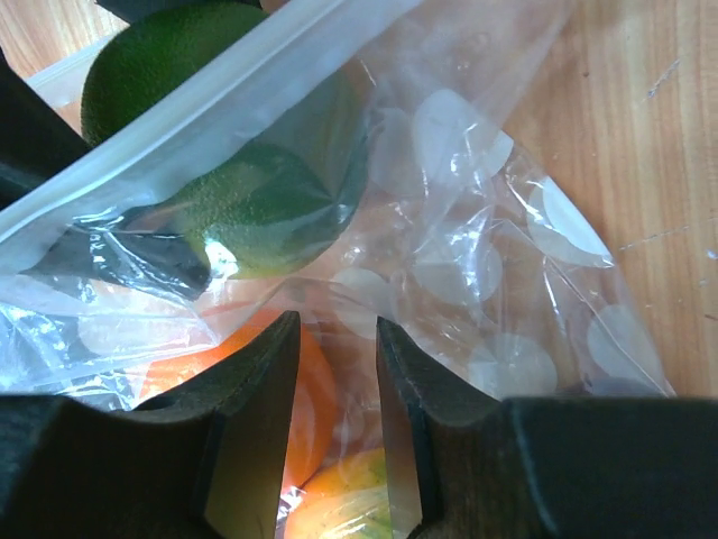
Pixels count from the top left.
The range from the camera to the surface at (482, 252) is 0.142 m.
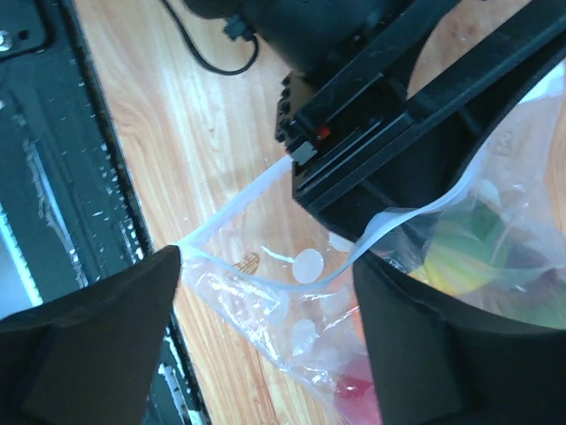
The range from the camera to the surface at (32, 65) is 0.274 m.
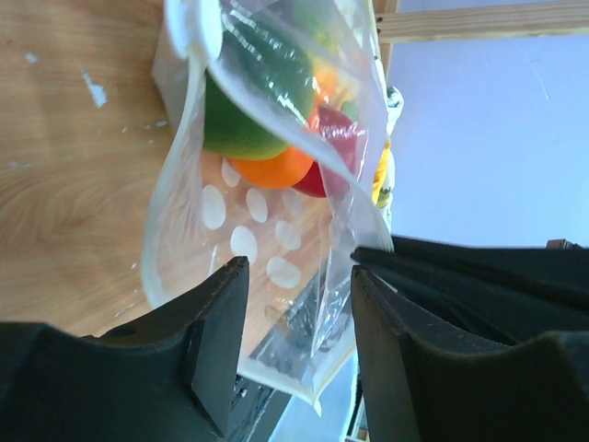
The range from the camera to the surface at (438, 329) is 0.081 m.
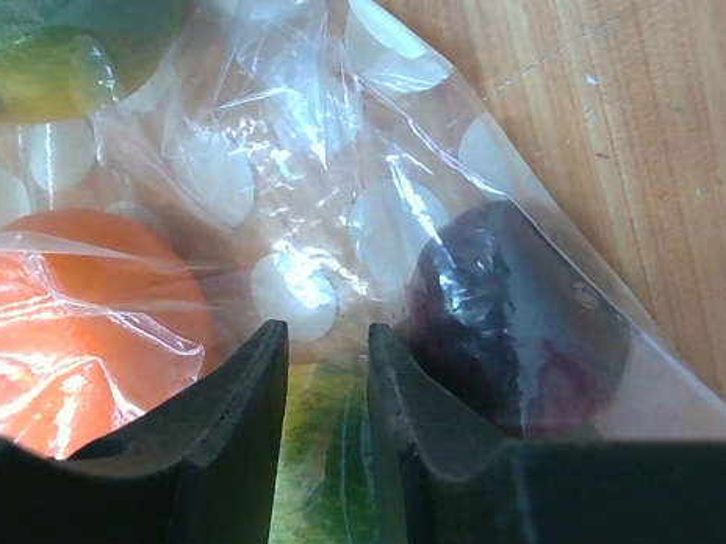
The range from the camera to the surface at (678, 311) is 0.149 m.
